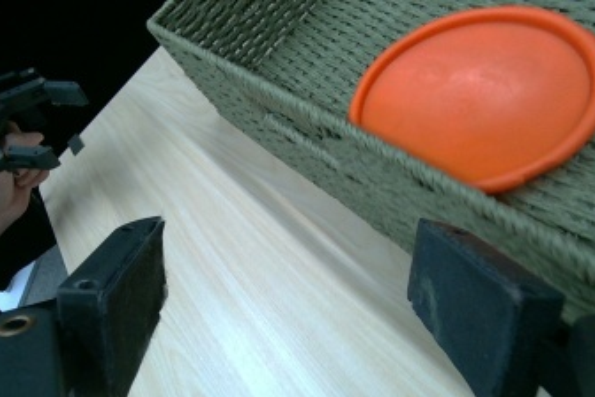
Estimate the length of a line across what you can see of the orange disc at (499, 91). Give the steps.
True size ≈ 14.1 cm
Edges: (400, 39), (588, 138)
Size in pixels = √((588 - 400)² + (138 - 39)²) = 212 px
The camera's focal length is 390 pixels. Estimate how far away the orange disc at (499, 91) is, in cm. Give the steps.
Distance = focal length × true size / size in pixels = 390 × 14.1 / 212 = 25.9 cm
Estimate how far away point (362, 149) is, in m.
0.17
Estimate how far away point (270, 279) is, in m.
0.29
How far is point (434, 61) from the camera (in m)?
0.28
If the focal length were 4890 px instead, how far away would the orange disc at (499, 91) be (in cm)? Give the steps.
Distance = focal length × true size / size in pixels = 4890 × 14.1 / 212 = 325.2 cm
